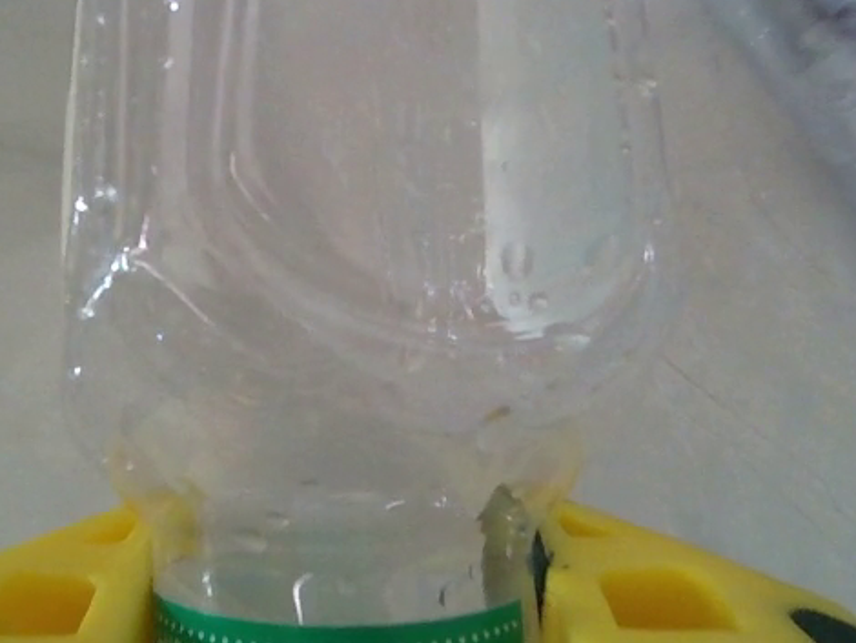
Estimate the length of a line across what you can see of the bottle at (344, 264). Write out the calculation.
True span: about 18.0 cm
Endpoints: (66, 264), (669, 264)
Span in pixels = 669 - 66 = 603 px
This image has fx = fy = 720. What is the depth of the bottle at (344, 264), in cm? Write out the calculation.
Distance from the camera = focal length * true span / span in pixels = 720 * 18.0 / 603 = 21.5 cm
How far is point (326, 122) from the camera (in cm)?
23.2
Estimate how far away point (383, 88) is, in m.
0.240
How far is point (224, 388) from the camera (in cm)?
18.9
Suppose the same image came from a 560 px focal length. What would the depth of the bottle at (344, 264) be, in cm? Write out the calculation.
Distance from the camera = focal length * true span / span in pixels = 560 * 18.0 / 603 = 16.7 cm
